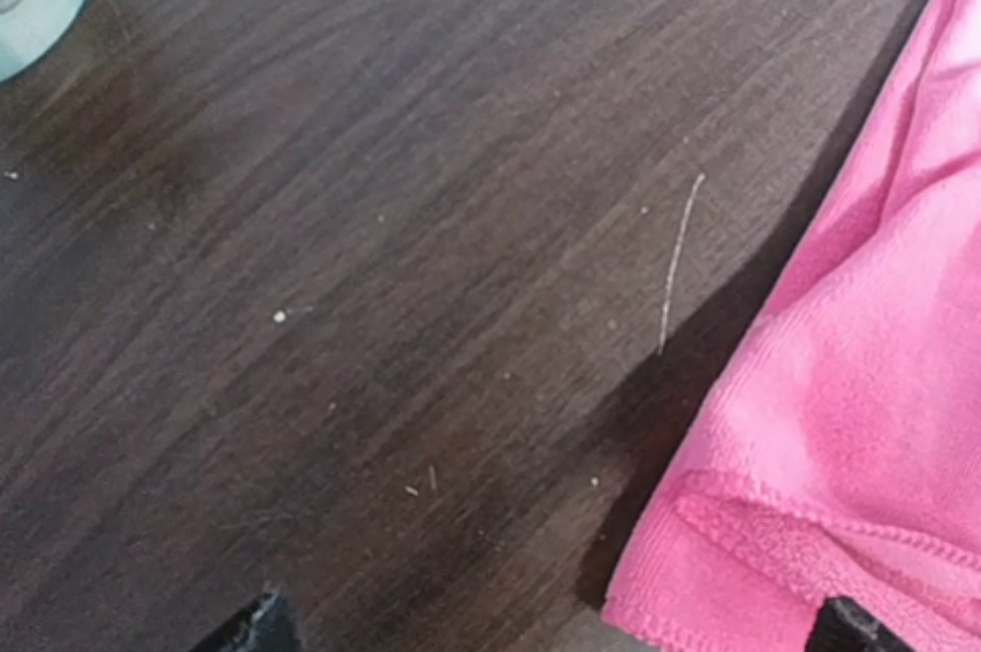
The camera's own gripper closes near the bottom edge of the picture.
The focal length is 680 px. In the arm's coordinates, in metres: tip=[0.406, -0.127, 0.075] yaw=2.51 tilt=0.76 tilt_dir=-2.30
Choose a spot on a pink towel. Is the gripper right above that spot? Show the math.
Pink towel: at (941, 375)
Going straight down, the gripper lands at: (530, 594)
Error right in the image ≈ 0.107 m
Error up in the image ≈ 0.051 m
Image right, in the arm's axes = (cos(yaw), sin(yaw)) = (cos(2.51), sin(2.51)) = (-0.807, 0.590)
Image up, in the arm's axes = (-sin(yaw), cos(yaw)) = (-0.590, -0.807)
Move = error right × image right + error up × image up = 0.107 × (-0.807, 0.590) + 0.051 × (-0.590, -0.807) = (-0.116, 0.022) m
New position = tip + move = (0.406, -0.127) + (-0.116, 0.022) = (0.290, -0.105) m
Length of the move = √((-0.116)² + 0.022²) = 0.118 m
Lined up (within 0.02 m)? 0.118 ≥ 0.02, so no
